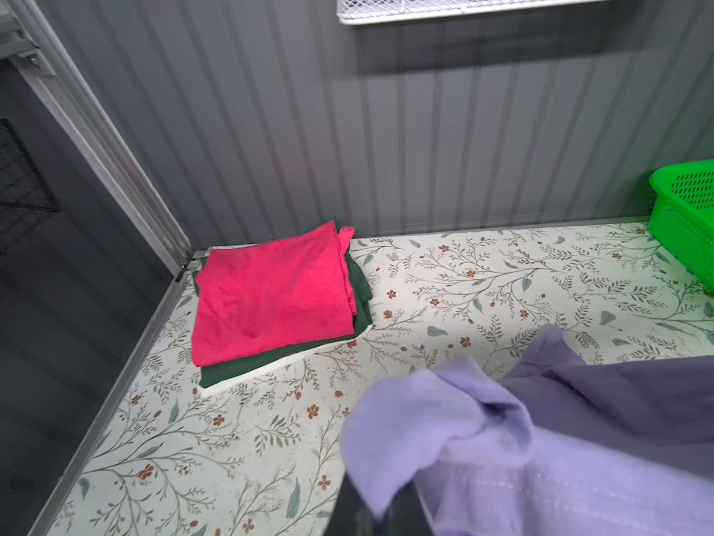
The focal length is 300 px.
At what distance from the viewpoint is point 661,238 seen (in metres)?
0.494

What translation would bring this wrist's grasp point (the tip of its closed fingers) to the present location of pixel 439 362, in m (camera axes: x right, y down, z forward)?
(0.114, 0.075, 0.329)

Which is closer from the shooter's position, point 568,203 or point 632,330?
point 632,330

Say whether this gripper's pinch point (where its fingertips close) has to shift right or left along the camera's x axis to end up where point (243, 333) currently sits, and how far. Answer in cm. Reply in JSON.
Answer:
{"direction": "left", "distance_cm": 15.9}

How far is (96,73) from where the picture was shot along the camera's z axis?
46.8cm

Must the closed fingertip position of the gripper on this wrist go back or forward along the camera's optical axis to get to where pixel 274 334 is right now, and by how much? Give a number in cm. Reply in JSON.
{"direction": "forward", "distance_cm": 32.3}

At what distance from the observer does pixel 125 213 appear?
1.901 ft

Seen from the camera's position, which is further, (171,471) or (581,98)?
(581,98)

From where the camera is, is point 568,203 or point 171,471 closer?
point 171,471

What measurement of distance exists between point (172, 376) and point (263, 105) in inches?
16.33

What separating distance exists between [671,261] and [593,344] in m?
0.241

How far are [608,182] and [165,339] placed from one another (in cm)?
83.8

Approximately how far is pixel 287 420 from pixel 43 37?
0.578m

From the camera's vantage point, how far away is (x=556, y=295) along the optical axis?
0.471 metres

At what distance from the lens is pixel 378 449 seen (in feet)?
0.261

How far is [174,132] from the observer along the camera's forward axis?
52.3 centimetres

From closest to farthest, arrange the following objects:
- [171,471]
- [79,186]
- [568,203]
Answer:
[171,471]
[79,186]
[568,203]

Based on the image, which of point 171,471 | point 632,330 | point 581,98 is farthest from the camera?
point 581,98

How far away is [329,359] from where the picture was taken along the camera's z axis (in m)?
0.452

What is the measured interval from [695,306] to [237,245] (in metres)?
0.829

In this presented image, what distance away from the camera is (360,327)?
0.446 metres

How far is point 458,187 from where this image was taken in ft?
1.858

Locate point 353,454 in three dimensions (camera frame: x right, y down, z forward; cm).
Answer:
(-0.1, 4.5, 7.9)

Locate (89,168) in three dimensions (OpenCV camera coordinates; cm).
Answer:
(-43.3, -15.2, 51.5)

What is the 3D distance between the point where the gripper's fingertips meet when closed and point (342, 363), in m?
0.361

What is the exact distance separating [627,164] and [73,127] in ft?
3.032

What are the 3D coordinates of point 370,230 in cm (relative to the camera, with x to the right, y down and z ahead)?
(3.1, -7.6, 64.5)
